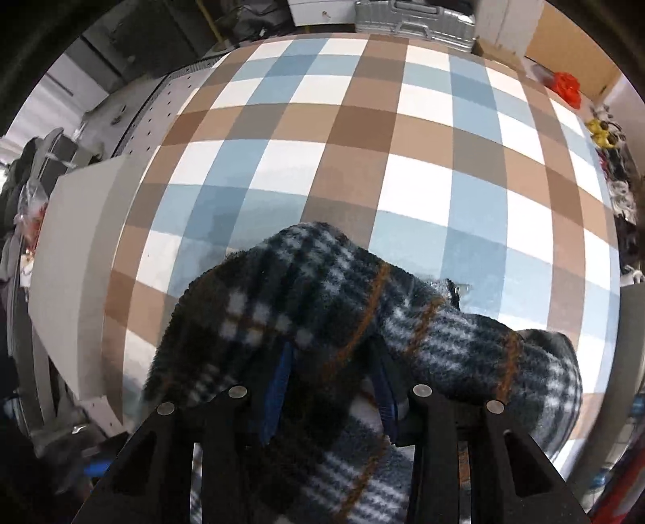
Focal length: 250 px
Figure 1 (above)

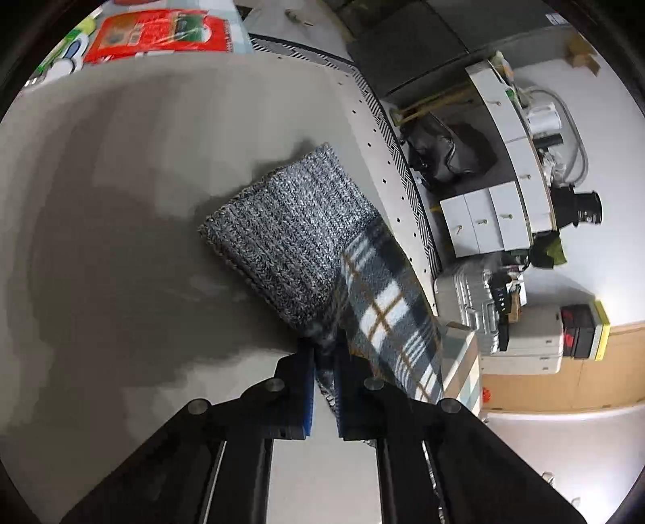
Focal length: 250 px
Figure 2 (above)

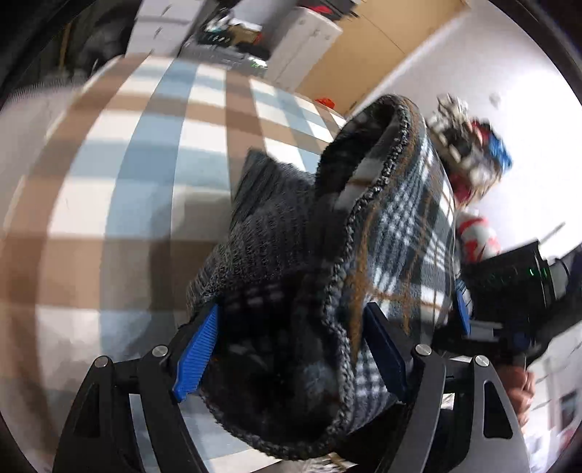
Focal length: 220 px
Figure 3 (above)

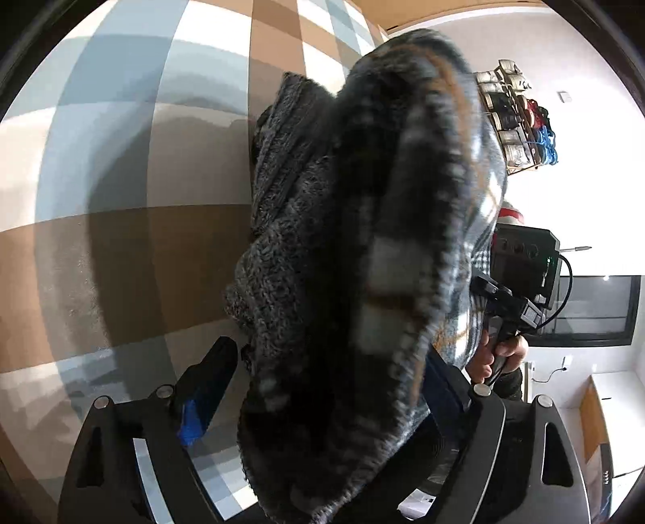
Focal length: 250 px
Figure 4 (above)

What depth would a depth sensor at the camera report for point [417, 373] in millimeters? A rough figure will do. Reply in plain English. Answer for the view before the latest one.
About 60 mm from the camera.
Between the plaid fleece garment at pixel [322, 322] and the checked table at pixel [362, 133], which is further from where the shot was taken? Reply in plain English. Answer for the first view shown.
Probably the checked table.
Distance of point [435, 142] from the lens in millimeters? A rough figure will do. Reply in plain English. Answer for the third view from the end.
Depth: 1122 mm.
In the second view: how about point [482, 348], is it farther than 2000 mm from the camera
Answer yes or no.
No.
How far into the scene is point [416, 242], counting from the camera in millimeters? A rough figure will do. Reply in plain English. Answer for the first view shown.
Estimated at 158 mm.
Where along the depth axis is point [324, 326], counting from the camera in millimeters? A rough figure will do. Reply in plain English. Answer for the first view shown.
Close to 133 mm.
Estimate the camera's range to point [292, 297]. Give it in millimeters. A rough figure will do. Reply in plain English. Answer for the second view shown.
The depth is 119 mm.
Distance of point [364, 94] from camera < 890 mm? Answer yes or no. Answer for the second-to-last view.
No.
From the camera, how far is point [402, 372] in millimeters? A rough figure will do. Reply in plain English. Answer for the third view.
I'd say 61 mm.
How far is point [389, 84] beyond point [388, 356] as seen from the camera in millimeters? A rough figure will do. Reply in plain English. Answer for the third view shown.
Roughly 1363 mm.
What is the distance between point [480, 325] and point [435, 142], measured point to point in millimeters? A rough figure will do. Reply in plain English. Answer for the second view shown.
Just about 998 mm.
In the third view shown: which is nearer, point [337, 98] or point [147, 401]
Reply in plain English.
Looks like point [147, 401].
